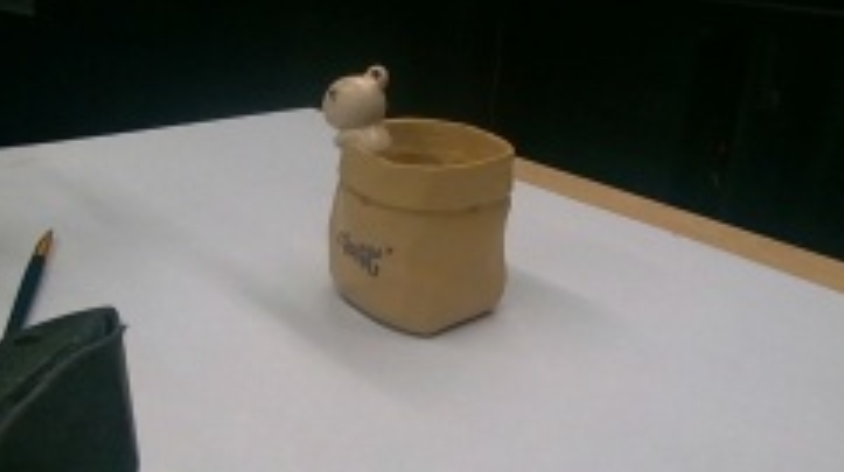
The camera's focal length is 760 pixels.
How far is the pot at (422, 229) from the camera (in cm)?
33.4
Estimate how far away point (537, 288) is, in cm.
38.5
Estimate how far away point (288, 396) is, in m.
0.287
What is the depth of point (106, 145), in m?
0.577
